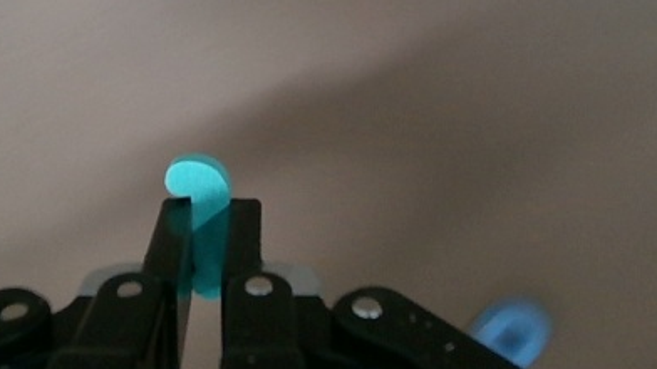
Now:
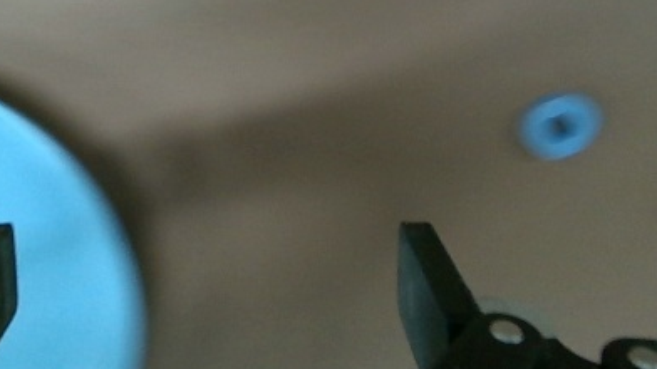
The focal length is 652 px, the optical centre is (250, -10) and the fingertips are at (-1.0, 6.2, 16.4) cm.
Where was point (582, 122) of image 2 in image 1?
[534, 330]
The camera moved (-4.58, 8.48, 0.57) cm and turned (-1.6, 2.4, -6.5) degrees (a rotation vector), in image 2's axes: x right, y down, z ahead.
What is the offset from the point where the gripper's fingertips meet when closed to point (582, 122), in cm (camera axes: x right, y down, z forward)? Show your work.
In image 1: (534, 330)
Lens distortion: small
With the camera's turn undone = (534, 330) rotated by (1.6, -2.4, 6.5) degrees = (461, 329)
Disparity in y = 329 - 122 = 207 px
Pixels from centre = 329 - (-10) = 339 px
Depth = (focal length * move down - pixels from centre * move ahead) / disparity = (652 * 8.48 - 339 * 0.57) / 207 = (5528.96 - 193.23) / 207 = 5335.73 / 207 = 25.8 cm
Right of the camera ~ 13.3 cm
Down from the camera ~ 5.3 cm
Offset = (right, down, depth) - fingertips = (13.3, 5.3, 25.8) - (-1.0, 6.2, 16.4) = (14.3, -0.9, 9.4) cm
If I closed now, would that point be between the fingertips? no
